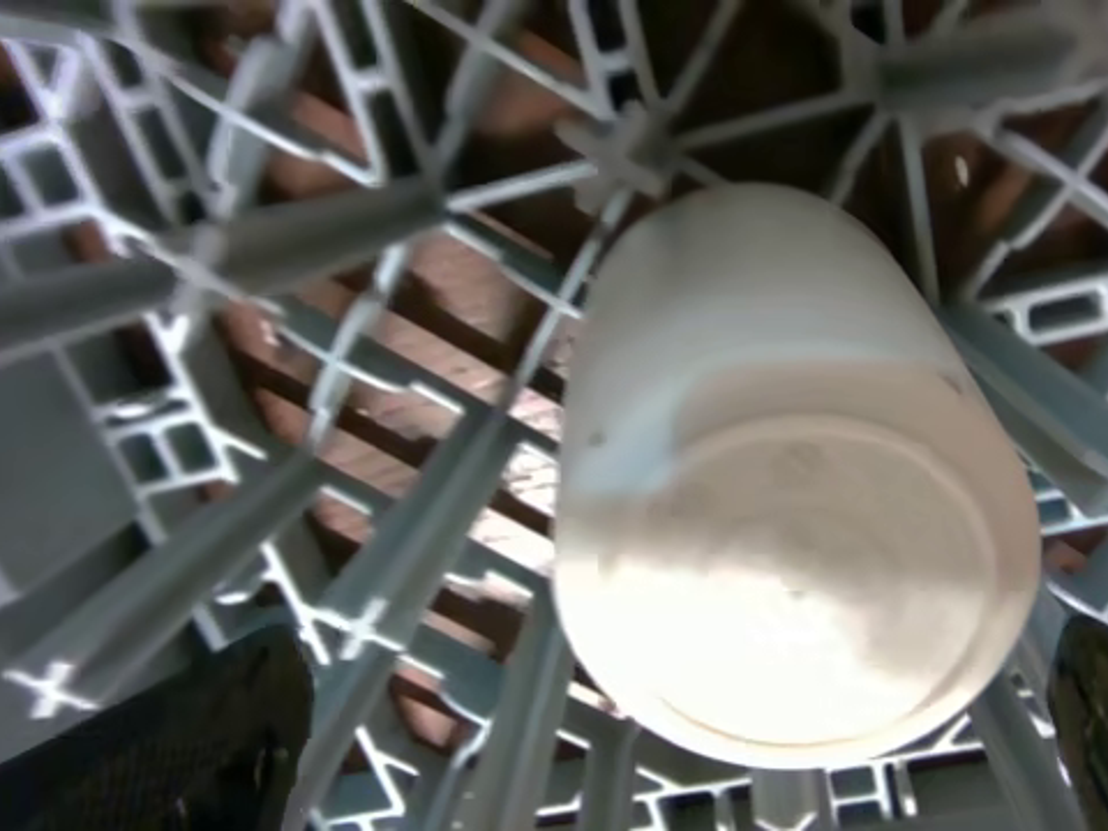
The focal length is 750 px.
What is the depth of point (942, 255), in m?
0.17
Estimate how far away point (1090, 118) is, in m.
0.15
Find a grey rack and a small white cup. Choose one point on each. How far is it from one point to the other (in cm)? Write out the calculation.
Grey rack: at (144, 278), depth ≈ 9.4 cm
Small white cup: at (788, 465), depth ≈ 7.9 cm
Difference in the image plane ≈ 8.2 cm
Depth difference = 9.4 − 7.9 = 1.5 cm
Total distance = √(difference in the image plane² + depth difference²) = √(8.2² + 1.5²) = 8.3 cm
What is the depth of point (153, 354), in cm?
18.9
